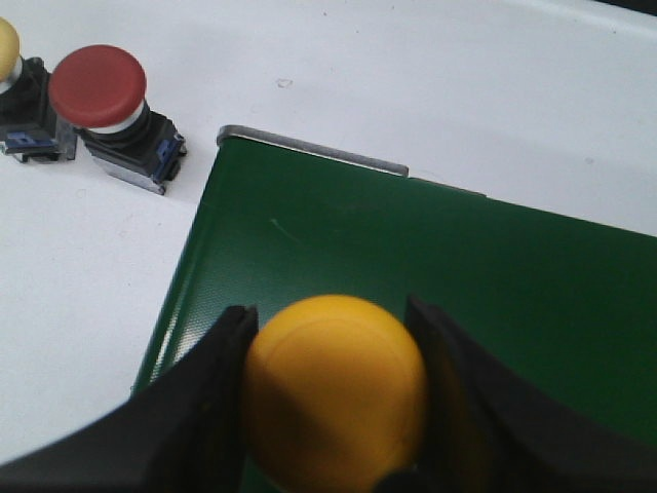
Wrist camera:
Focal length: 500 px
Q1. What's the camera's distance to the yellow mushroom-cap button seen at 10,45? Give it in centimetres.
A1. 21.8

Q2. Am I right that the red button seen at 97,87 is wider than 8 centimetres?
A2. Nope

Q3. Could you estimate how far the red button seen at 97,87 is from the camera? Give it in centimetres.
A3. 21.1

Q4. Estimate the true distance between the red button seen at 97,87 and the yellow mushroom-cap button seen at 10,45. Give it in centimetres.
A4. 4.6

